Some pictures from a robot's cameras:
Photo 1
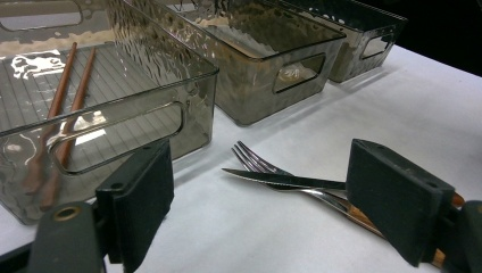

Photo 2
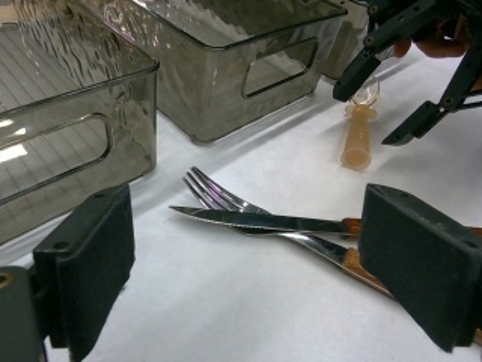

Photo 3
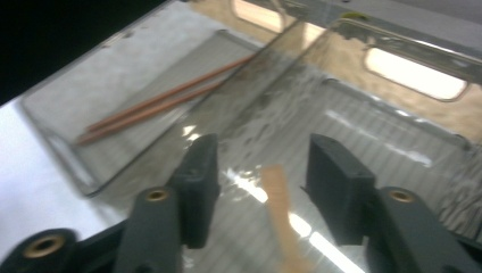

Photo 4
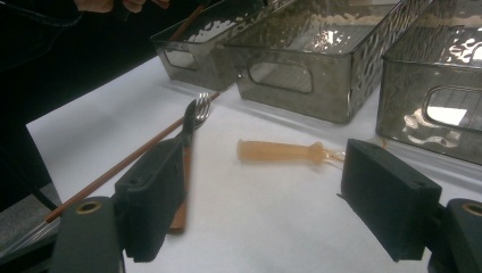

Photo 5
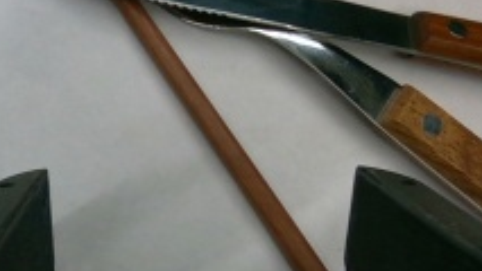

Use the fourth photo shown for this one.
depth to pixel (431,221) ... 6.5 centimetres
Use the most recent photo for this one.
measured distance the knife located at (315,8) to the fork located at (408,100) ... 3.4 centimetres
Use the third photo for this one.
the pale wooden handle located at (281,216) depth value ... 21.3 centimetres
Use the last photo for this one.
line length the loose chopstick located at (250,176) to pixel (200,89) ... 2.7 centimetres
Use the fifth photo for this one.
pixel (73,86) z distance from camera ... 12.6 centimetres
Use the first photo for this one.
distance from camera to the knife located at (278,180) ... 20.2 centimetres
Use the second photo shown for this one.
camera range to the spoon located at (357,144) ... 25.4 centimetres
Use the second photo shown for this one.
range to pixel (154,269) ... 17.2 centimetres
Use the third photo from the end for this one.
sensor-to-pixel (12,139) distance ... 30.9 centimetres
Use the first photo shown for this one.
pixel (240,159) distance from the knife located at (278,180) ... 3.9 centimetres
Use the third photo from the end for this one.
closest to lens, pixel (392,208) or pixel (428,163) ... pixel (392,208)
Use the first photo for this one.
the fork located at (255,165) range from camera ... 21.8 centimetres
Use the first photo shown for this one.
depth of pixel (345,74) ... 34.9 centimetres
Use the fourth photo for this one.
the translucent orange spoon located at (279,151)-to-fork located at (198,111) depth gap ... 10.3 centimetres
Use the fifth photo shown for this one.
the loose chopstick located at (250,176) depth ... 13.2 centimetres
